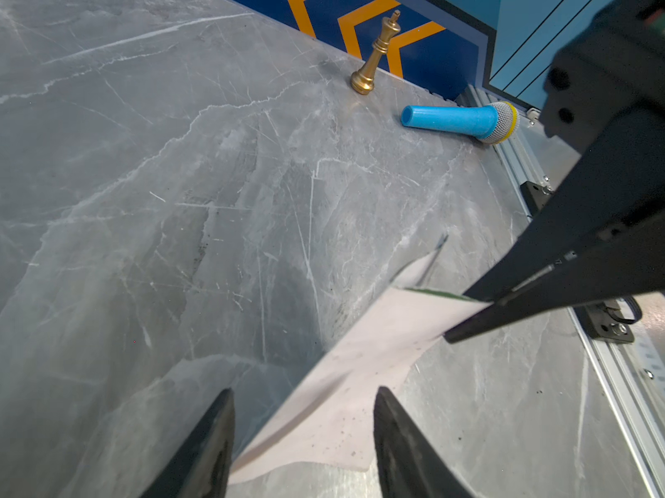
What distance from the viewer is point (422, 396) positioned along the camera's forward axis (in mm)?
197

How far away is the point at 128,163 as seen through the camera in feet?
0.576

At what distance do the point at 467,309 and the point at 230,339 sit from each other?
123 millimetres

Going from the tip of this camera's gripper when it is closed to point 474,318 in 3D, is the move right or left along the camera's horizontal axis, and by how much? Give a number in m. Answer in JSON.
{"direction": "right", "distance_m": 0.060}

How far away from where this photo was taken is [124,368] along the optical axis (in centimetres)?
13.0

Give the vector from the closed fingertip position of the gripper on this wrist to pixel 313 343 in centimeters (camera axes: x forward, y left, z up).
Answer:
(8.3, 0.4, -0.8)

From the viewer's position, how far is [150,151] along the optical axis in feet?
0.613

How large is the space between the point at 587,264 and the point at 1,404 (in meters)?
0.222

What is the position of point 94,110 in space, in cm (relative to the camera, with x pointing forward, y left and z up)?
(18.1, 16.9, 9.2)

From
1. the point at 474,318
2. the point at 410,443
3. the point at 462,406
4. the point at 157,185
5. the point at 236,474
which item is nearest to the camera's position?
the point at 410,443

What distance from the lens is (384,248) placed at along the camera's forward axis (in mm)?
244

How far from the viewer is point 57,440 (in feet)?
0.359

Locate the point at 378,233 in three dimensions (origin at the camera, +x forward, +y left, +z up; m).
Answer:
(0.250, -0.039, 0.013)

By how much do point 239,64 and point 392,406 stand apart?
30.6cm

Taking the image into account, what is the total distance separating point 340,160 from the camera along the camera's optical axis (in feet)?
0.890

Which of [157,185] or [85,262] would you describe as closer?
[85,262]

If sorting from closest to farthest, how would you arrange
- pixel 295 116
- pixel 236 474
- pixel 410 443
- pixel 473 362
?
1. pixel 410 443
2. pixel 236 474
3. pixel 473 362
4. pixel 295 116

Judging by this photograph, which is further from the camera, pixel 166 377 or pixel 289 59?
pixel 289 59

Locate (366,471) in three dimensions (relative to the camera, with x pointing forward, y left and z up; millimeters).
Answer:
(160, -18, -116)

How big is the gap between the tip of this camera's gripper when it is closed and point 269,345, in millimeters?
76

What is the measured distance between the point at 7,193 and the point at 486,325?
9.56 inches

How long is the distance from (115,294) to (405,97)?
1.299 ft

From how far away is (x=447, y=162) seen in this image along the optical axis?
14.08 inches

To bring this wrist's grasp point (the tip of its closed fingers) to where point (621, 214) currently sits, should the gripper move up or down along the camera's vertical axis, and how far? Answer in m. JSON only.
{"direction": "up", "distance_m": 0.058}

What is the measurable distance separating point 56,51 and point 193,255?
187 mm

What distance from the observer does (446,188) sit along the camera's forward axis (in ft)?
1.080

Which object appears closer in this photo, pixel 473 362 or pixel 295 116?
pixel 473 362
